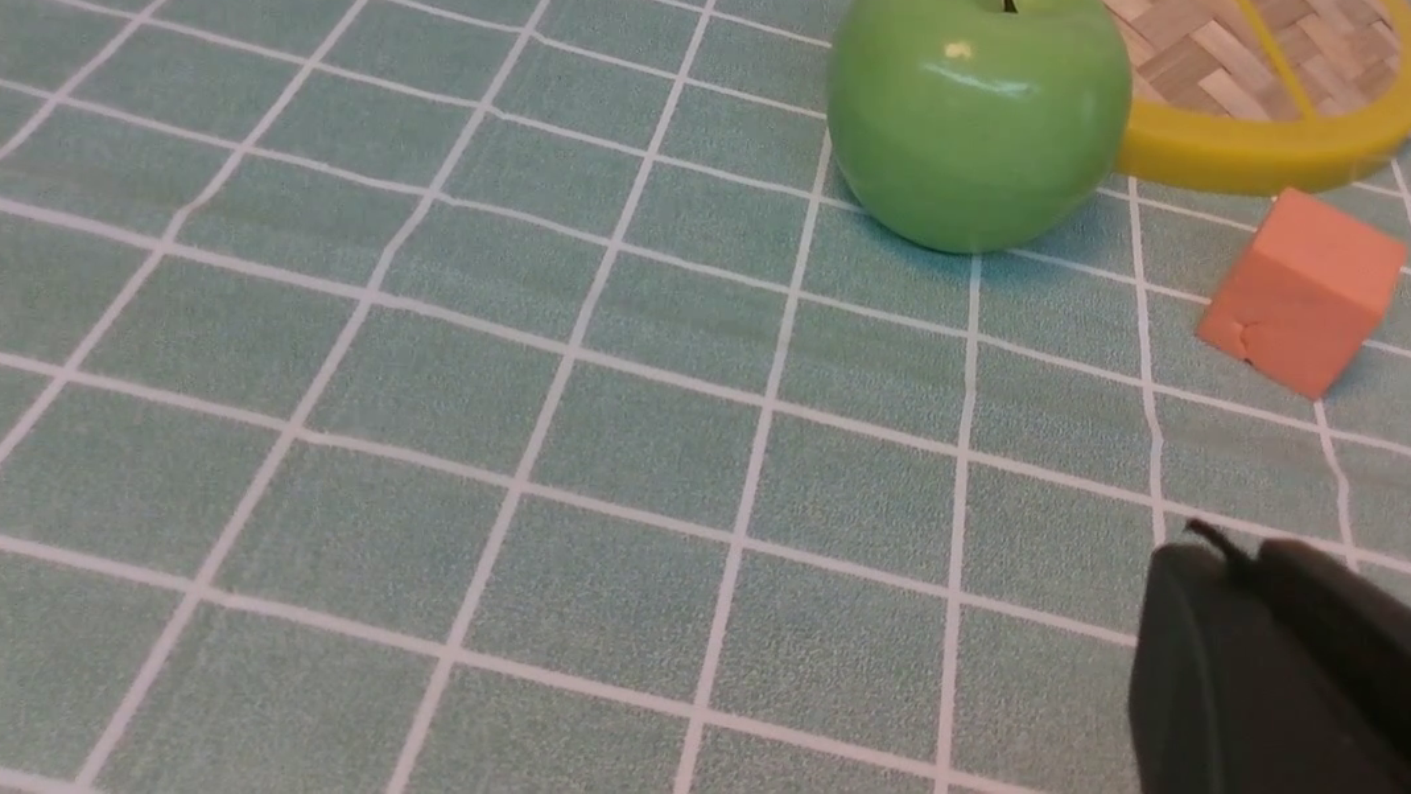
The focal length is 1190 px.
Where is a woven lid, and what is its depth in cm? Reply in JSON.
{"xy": [1242, 15], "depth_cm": 40.3}
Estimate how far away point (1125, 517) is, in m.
0.281
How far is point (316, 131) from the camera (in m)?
0.315
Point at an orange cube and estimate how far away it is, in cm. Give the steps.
Location: (1302, 292)
Opposite edges: (1261, 373), (1348, 216)
Size in the image = √((1348 − 1261)² + (373 − 216)²) = 179 px
True size ≈ 4.7 cm
Depth = focal length × true size / size in the image = 1190 × 4.7 / 179 = 31.2 cm
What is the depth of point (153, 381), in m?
0.253
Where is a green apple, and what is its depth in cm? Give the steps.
Location: (978, 101)
Opposite edges: (828, 97), (1130, 97)
Size in the image = 1130 − 828 = 302 px
True size ≈ 7.6 cm
Depth = focal length × true size / size in the image = 1190 × 7.6 / 302 = 29.9 cm
